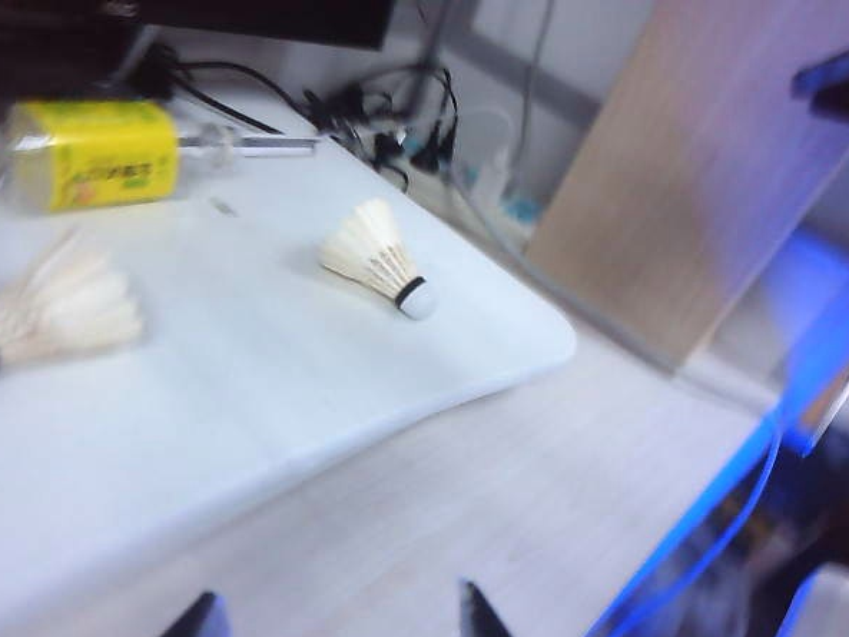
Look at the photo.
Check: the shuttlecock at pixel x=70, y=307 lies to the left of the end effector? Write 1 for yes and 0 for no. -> 1
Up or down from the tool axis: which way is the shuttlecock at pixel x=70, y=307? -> Shift down.
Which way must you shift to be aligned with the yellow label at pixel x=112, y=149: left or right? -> For the yellow label at pixel x=112, y=149, it's left.
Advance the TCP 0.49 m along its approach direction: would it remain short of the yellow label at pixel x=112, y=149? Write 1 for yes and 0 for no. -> 0
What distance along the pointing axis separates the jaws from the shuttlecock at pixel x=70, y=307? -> Around 0.205 m to go.
